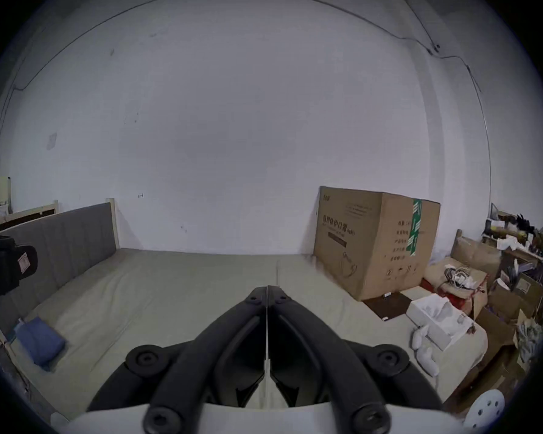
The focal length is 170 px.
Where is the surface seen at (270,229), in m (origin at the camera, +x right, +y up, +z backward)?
(-0.005, -0.084, -1.161)

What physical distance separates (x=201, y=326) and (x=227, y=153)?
3.110 feet

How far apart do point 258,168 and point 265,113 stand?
375mm

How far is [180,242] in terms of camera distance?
1.072m

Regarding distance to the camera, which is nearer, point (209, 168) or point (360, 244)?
point (360, 244)

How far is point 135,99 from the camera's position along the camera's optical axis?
0.809m

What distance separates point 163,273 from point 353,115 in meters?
1.617

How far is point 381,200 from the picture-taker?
598 millimetres

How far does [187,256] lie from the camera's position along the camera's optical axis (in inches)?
40.18

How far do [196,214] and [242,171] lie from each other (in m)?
0.406

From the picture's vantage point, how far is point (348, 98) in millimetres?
1031

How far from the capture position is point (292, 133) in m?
1.055

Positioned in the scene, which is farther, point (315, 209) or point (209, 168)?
point (315, 209)

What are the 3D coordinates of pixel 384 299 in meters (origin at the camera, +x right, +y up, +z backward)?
(0.550, -0.396, -0.660)

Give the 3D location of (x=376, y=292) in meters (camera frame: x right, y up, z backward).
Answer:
(0.506, -0.359, -0.679)

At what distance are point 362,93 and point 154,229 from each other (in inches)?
73.81

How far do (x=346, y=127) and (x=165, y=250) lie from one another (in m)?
1.573

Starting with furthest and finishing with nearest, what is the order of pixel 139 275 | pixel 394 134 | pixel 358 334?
pixel 394 134 → pixel 139 275 → pixel 358 334

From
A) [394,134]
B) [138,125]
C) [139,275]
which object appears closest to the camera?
[139,275]

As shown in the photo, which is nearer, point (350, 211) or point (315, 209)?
point (350, 211)

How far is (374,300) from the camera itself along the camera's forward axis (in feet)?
2.186

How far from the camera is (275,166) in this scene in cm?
108.5

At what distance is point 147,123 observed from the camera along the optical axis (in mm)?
878
